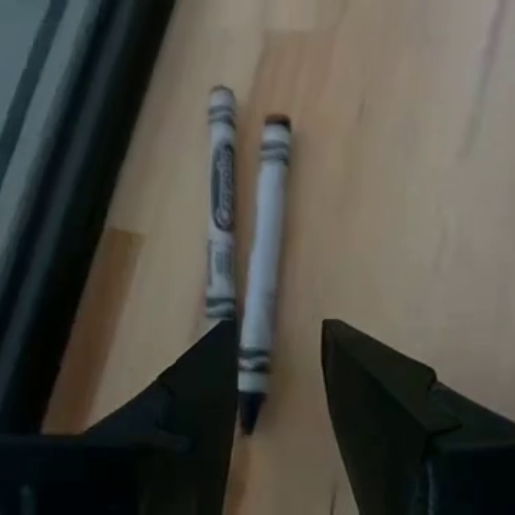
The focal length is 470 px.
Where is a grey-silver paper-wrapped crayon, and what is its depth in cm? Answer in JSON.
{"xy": [255, 344], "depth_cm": 12.3}
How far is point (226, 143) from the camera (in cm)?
14.0
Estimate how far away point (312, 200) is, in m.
0.134
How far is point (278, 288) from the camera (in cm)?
13.2
